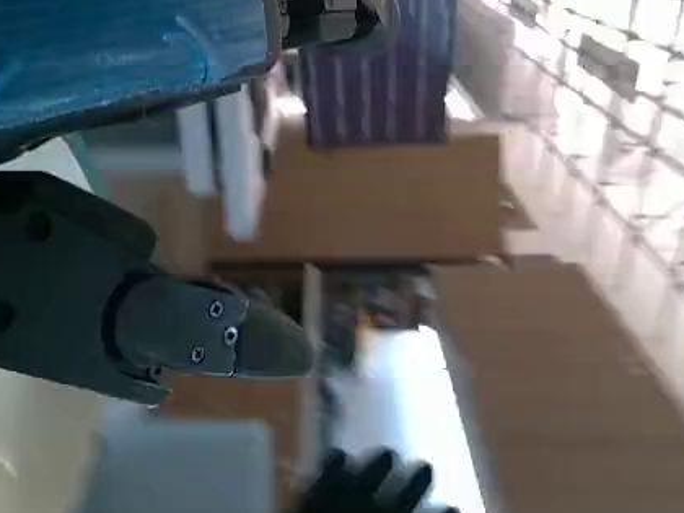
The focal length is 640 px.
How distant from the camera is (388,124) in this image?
56.28 inches

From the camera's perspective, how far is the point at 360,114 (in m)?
1.425

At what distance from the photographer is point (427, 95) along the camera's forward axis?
54.97 inches

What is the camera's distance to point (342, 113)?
4.678ft

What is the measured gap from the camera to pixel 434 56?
136.2 centimetres

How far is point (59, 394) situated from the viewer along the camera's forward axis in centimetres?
42.2

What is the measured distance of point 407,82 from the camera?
4.548 ft

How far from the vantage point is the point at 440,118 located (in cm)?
141.6
